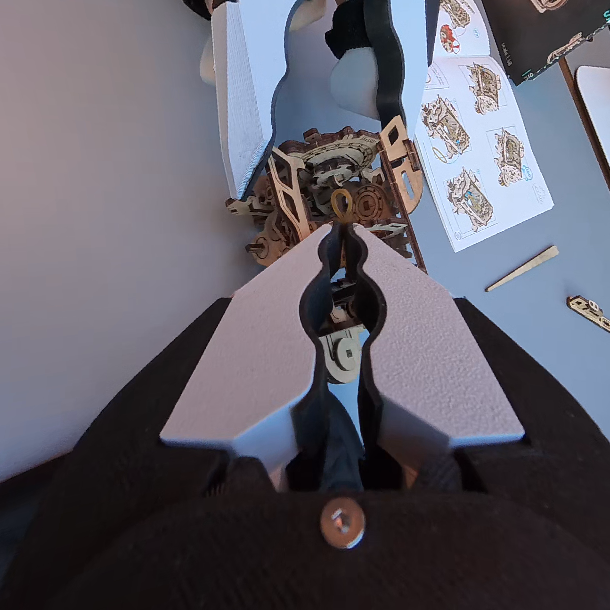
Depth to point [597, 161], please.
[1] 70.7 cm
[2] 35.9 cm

2

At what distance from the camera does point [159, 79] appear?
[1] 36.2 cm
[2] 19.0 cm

2

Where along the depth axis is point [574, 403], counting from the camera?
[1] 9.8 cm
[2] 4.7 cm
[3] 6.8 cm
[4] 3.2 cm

3

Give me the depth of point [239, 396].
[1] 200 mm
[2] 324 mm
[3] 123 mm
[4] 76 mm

4

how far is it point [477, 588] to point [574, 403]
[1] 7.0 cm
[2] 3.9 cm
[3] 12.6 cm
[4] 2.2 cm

2

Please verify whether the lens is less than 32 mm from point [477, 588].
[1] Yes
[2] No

2

